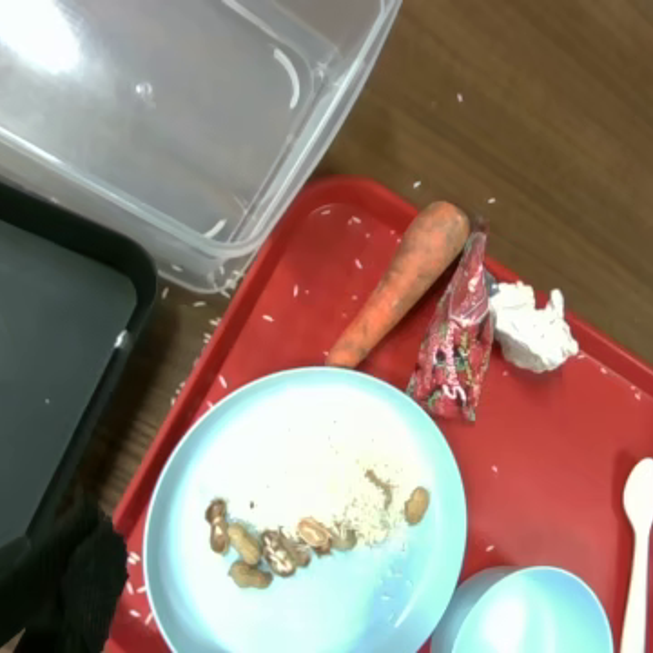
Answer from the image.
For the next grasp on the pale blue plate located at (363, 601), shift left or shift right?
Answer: The pale blue plate located at (363, 601)? left.
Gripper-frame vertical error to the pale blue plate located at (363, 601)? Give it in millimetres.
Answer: I'd say 227 mm down.
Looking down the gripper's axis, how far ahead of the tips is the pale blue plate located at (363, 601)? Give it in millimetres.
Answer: 171 mm along the approach axis.
